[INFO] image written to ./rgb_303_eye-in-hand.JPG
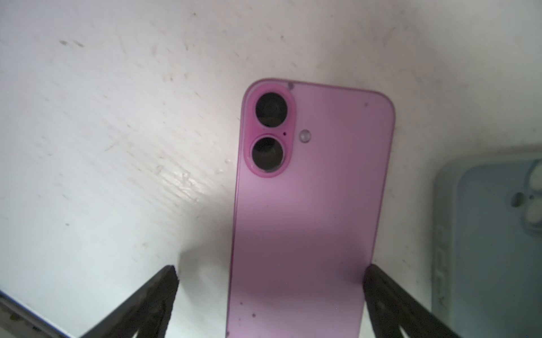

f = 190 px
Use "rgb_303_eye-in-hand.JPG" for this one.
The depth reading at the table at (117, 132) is 0.088 m.
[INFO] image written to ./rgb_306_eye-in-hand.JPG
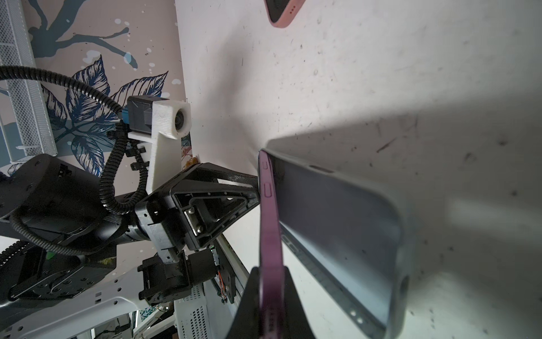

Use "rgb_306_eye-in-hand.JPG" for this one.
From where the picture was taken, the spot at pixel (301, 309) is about 0.066 m away.
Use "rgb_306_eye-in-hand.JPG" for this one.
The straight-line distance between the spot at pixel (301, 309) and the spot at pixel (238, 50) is 0.242 m.
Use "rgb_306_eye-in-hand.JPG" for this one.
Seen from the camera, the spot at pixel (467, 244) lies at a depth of 0.075 m.
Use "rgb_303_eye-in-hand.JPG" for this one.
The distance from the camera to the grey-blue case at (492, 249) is 0.105 m.
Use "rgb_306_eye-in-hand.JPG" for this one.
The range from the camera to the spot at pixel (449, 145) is 0.074 m.
